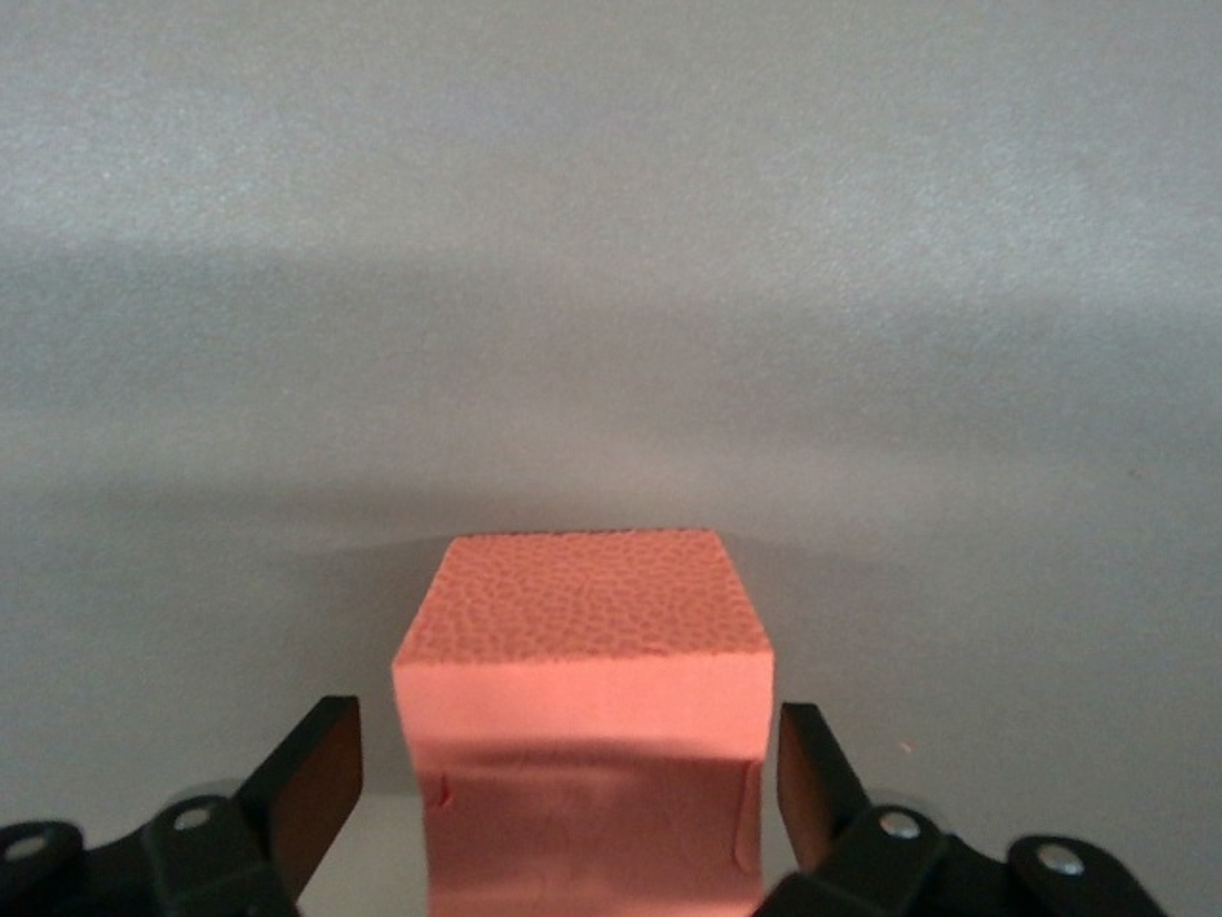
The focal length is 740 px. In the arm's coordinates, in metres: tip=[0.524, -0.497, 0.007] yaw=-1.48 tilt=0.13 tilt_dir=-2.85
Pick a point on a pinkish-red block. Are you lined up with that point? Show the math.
Pinkish-red block: at (583, 673)
Where the gripper would land: (570, 746)
Offset right in the image ≈ 0.005 m
Offset up in the image ≈ 0.043 m
Image right, in the arm's axes = (cos(yaw), sin(yaw)) = (cos(-1.48), sin(-1.48)) = (0.091, -0.996)
Image up, in the arm's axes = (-sin(yaw), cos(yaw)) = (0.996, 0.091)
Move = offset right × image right + offset up × image up = 0.005 × (0.091, -0.996) + 0.043 × (0.996, 0.091) = (0.043, -0.001) m
Goal = tip + move = (0.524, -0.497) + (0.043, -0.001) = (0.567, -0.498) m
Length of the move = √(0.043² + (-0.001)²) = 0.043 m
Lined up (within 0.02 m)? 0.043 ≥ 0.02, so no
